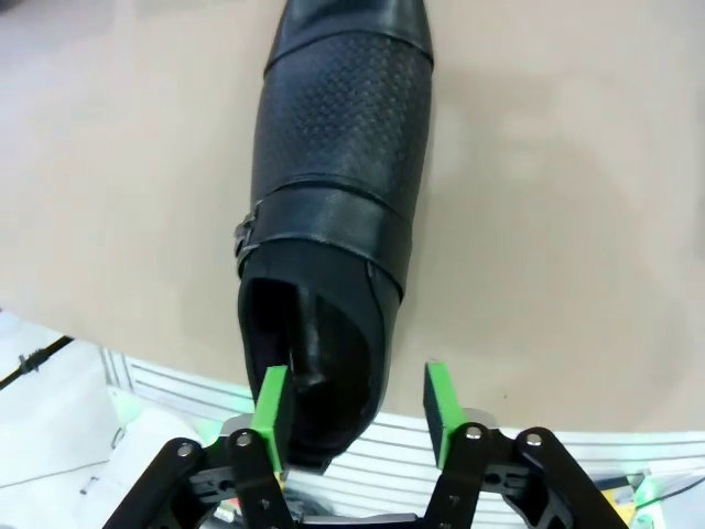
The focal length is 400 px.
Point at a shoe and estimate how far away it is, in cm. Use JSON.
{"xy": [324, 241], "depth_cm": 14.2}
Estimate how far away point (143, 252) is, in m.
0.274
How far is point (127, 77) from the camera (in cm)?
22.5
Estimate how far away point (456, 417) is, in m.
0.106
